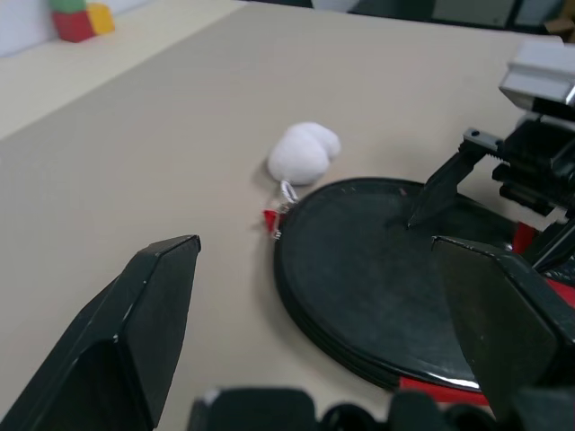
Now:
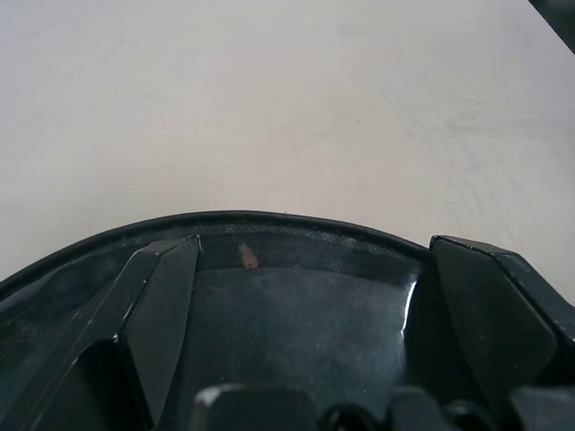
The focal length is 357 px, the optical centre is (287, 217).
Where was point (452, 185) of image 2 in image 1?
hidden
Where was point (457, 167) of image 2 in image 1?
hidden
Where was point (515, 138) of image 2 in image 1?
hidden
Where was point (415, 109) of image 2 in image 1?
hidden
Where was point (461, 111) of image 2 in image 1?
hidden
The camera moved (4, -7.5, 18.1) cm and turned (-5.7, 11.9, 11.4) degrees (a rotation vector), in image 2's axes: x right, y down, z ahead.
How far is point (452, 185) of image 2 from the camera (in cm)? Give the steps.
In image 1: hidden, so can't triangulate
Depth ≈ 15.7 cm
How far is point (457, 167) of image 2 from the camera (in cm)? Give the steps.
In image 1: hidden, so can't triangulate
Depth ≈ 16.4 cm
